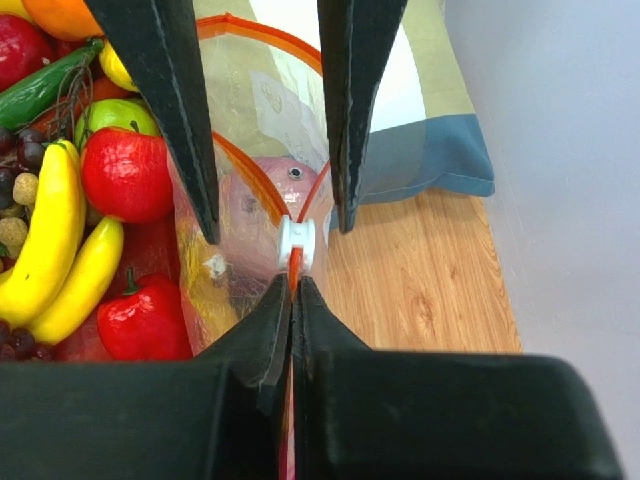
how much deeper in the frame is the point at 38,166 than the zipper near 294,266
Answer in centimetres.
Answer:
18.9
how much deeper in the frame is the point at 626,90 than the point at 56,319
Answer in centimetres.
Answer:
14.4
how much deeper in the frame is the point at 603,336 than the point at 429,371
Answer in centimetres.
Answer:
48.2
Let me know the depth of the point at 591,377. Answer in centimetres.
Answer:
53.4
Estimate the camera's range to the point at 397,231. Answer in centimetres.
Answer:
55.7
Length of the straight line joining the point at 429,371 and the zipper near 294,266 in centimetres?
Answer:
9.1
